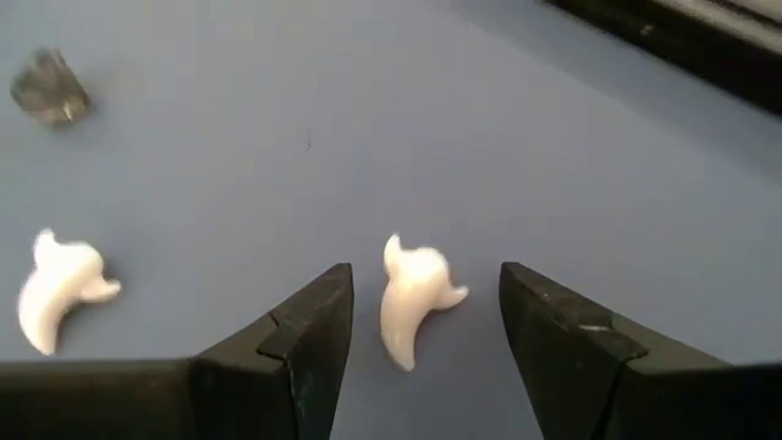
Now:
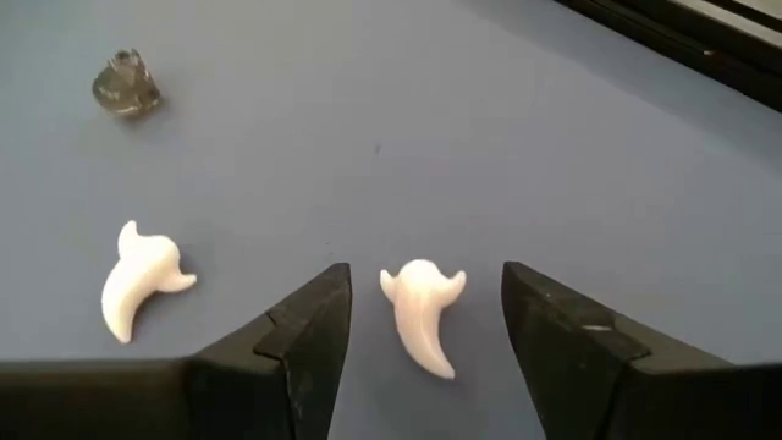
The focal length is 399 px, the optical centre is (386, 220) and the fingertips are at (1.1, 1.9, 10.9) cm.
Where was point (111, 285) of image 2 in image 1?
[28, 296]
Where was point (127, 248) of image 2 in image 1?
[44, 257]
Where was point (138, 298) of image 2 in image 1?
[61, 309]
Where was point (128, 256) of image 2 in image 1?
[46, 265]
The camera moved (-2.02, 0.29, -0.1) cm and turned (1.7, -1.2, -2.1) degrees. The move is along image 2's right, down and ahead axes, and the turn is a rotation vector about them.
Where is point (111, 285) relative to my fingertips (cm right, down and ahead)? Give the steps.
Same point in image 1: (28, 296)
Lens distortion: small
Corrected for the turn = (28, 296) rotated by (-1.7, 1.2, 2.1) degrees = (38, 294)
Disparity in x = 38 - 111 = -73 px
Pixels from centre = 38 - 386 = -348 px
Depth = (focal length · move right - pixels from centre · move ahead) / disparity = (399 · (-2.02) - (-348) · (-0.1)) / (-73) = (-805.98 - 34.8) / (-73) = -840.78 / (-73) = 11.5 cm
Right of the camera = (x - centre x) · depth / focal length = (111 - 386) · 11.5 / 399 = -7.9 cm
Down from the camera = (y - centre y) · depth / focal length = (285 - 220) · 11.5 / 399 = 1.9 cm
From the fingertips = (right, down, depth) - fingertips = (-7.9, 1.9, 11.5) - (1.1, 1.9, 10.9) = (-9.0, 0.0, 0.6) cm
Would the fingertips close on that exact spot? no
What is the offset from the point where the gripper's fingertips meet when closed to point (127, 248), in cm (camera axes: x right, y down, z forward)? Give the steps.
Same point in image 1: (44, 257)
Lens distortion: small
Corrected for the turn = (44, 257) rotated by (-1.7, 1.2, 2.1) degrees = (56, 256)
Disparity in x = 56 - 127 = -71 px
Pixels from centre = 56 - 386 = -330 px
Depth = (focal length · move right - pixels from centre · move ahead) / disparity = (399 · (-2.02) - (-330) · (-0.1)) / (-71) = (-805.98 - 33) / (-71) = -838.98 / (-71) = 11.8 cm
Right of the camera = (x - centre x) · depth / focal length = (127 - 386) · 11.8 / 399 = -7.7 cm
Down from the camera = (y - centre y) · depth / focal length = (248 - 220) · 11.8 / 399 = 0.8 cm
From the fingertips = (right, down, depth) - fingertips = (-7.7, 0.8, 11.8) - (1.1, 1.9, 10.9) = (-8.8, -1.1, 0.9) cm
Would the fingertips close on that exact spot? no
